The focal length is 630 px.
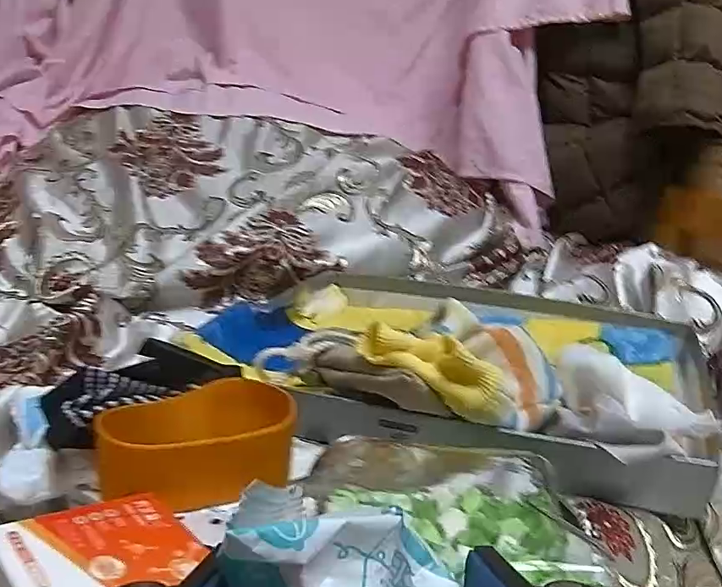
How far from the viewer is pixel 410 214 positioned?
0.742 meters

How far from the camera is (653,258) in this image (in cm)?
63.9

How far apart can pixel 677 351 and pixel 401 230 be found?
1.123 ft

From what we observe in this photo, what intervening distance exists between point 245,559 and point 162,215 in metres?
0.614

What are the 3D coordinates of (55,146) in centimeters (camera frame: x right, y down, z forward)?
(-41.5, -21.9, 78.2)

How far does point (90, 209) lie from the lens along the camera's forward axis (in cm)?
64.8

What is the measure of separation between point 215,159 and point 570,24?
545 millimetres

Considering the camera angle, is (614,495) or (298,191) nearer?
(614,495)

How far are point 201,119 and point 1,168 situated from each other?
11.46 inches

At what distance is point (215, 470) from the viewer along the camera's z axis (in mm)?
256

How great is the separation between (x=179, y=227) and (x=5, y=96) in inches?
22.87

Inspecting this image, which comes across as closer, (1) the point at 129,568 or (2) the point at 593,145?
(1) the point at 129,568

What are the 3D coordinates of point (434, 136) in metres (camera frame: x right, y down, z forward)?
(0.124, -0.270, 1.046)

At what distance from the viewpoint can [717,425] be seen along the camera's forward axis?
0.972 feet

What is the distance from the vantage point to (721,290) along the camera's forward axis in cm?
54.4

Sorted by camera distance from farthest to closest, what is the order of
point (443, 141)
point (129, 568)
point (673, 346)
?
1. point (443, 141)
2. point (673, 346)
3. point (129, 568)

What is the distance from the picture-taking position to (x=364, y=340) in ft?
1.153

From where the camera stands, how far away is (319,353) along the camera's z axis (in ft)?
1.317

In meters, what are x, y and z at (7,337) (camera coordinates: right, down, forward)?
(-0.299, 0.026, 0.472)

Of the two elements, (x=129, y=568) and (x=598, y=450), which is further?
(x=598, y=450)

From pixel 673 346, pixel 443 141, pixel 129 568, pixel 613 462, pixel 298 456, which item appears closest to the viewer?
pixel 129 568

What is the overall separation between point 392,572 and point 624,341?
0.452m

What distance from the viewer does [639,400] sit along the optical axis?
0.324 meters
